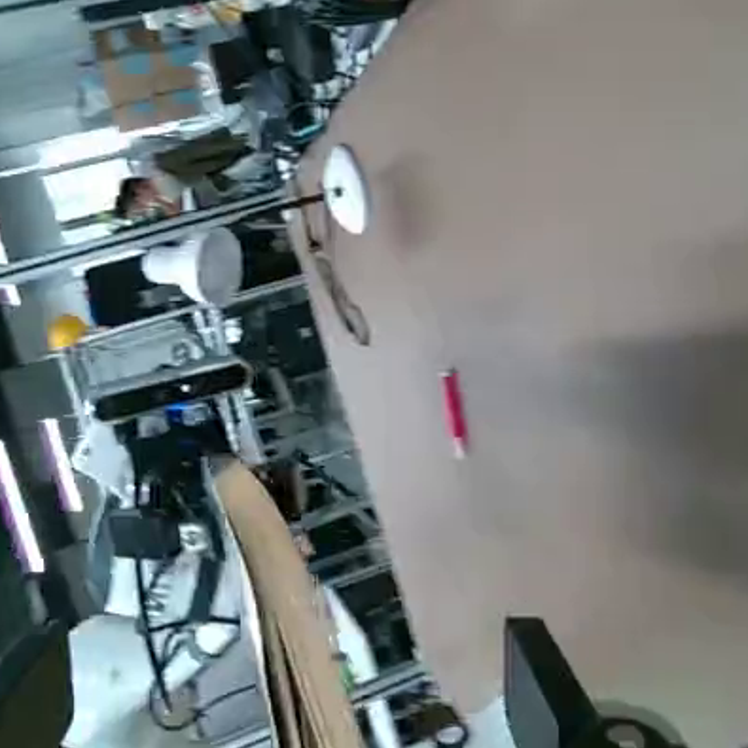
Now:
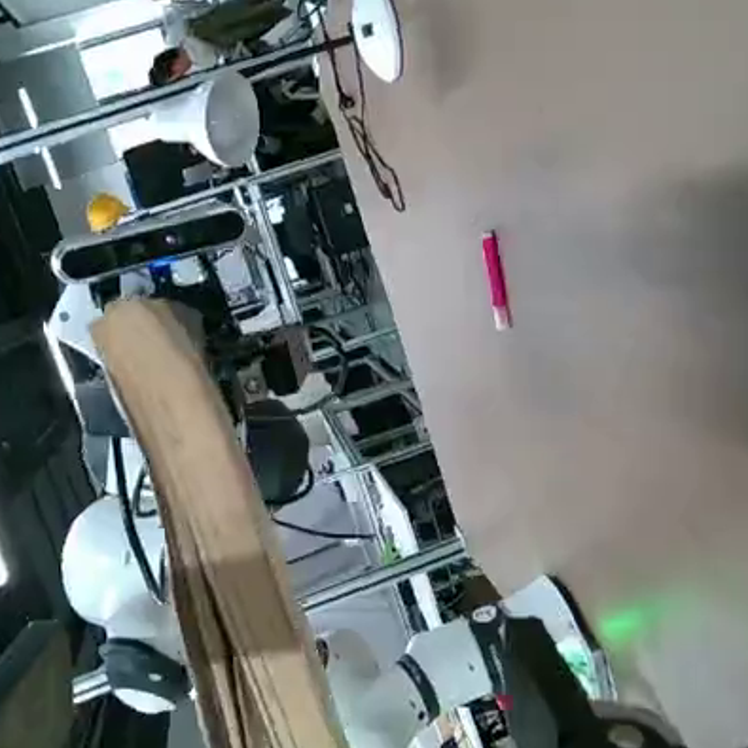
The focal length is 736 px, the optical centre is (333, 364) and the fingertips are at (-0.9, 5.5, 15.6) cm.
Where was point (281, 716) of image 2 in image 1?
out of view
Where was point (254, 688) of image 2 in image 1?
out of view
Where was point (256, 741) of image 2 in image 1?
out of view
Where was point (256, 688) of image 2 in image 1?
out of view
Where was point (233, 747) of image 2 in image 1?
out of view
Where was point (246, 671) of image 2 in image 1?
[313, 731]
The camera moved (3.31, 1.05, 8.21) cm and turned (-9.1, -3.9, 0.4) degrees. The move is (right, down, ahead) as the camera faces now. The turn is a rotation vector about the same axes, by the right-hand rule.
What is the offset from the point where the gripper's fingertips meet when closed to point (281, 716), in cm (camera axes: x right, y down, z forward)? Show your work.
Same point in image 1: out of view, so can't triangulate
Depth by eye: about 17.6 cm
Right of the camera = (x - centre x) * depth / focal length = (281 - 333) * 17.6 / 736 = -1.2 cm
Down from the camera = (y - centre y) * depth / focal length = (716 - 364) * 17.6 / 736 = 8.4 cm
From the fingertips = (right, down, depth) - fingertips = (-1.2, 8.4, 17.6) - (-0.9, 5.5, 15.6) = (-0.3, 2.9, 2.0) cm
Between the fingers? no
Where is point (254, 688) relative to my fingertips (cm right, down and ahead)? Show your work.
Same point in image 1: out of view, so can't triangulate
Depth by eye: about 17.7 cm
Right of the camera = (x - centre x) * depth / focal length = (254 - 333) * 17.7 / 736 = -1.9 cm
Down from the camera = (y - centre y) * depth / focal length = (688 - 364) * 17.7 / 736 = 7.8 cm
From the fingertips = (right, down, depth) - fingertips = (-1.9, 7.8, 17.7) - (-0.9, 5.5, 15.6) = (-1.0, 2.3, 2.1) cm
Between the fingers? no
